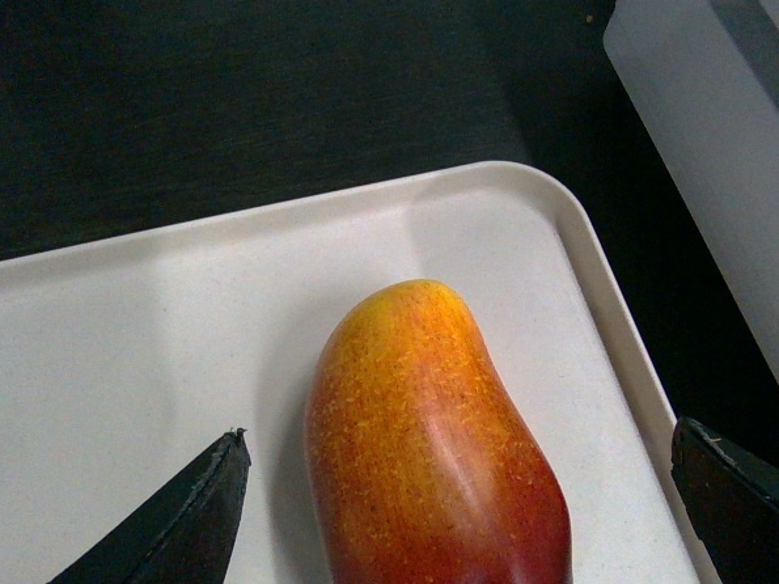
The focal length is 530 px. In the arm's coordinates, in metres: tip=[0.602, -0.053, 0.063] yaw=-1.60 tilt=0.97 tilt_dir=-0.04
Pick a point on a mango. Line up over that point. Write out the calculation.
Mango: pixel (436, 477)
Going straight down, the gripper lands at: (449, 455)
Error right in the picture ≈ -0.003 m
Error up in the picture ≈ -0.005 m
Picture right, in the arm's axes = (cos(yaw), sin(yaw)) = (cos(-1.60), sin(-1.60)) = (-0.029, -1.000)
Picture up, in the arm's axes = (-sin(yaw), cos(yaw)) = (1.000, -0.029)
Move = error right * picture right + error up * picture up = -0.003 * (-0.029, -1.000) + (-0.005) * (1.000, -0.029) = (-0.005, 0.003) m
Target = tip + move = (0.602, -0.053) + (-0.005, 0.003) = (0.597, -0.050) m
Length of the move = sqrt((-0.005)^2 + 0.003^2) = 0.006 m
Already lined up (within 0.02 m)? 0.006 < 0.02, so yes
